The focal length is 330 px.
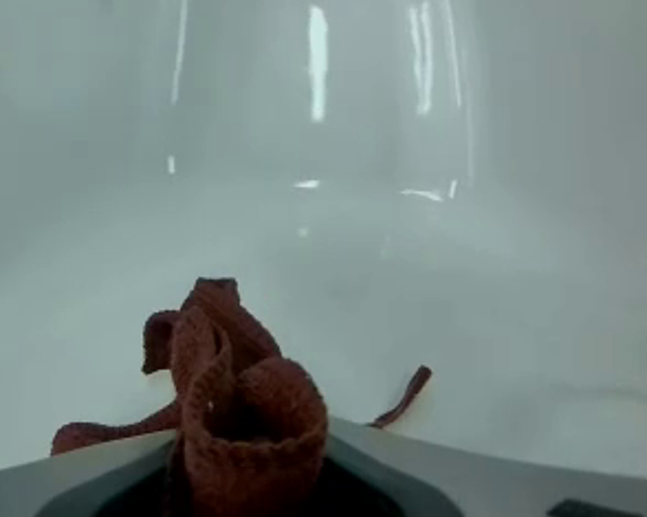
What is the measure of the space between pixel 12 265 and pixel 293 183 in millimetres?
300

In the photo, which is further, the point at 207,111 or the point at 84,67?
the point at 207,111

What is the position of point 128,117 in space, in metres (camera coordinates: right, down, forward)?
(-0.207, -0.161, 0.309)

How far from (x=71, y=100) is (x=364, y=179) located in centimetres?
32.4

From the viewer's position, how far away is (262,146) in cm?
38.0

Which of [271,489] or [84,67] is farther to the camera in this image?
[84,67]

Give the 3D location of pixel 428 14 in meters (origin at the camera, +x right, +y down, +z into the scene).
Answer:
(0.155, -0.321, 0.400)

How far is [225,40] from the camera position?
36.3 cm

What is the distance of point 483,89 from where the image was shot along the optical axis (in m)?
0.416

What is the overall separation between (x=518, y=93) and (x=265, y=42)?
13.07 inches

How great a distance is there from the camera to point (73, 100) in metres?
0.224

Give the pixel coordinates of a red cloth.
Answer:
(218,353)

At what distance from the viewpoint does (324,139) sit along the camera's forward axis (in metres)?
0.395

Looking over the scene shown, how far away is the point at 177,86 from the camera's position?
0.355 meters

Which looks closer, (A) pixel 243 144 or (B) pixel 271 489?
(B) pixel 271 489

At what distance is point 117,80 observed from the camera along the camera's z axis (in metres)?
0.282

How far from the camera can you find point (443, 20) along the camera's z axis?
403mm

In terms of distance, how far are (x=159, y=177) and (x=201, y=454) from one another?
35.5cm
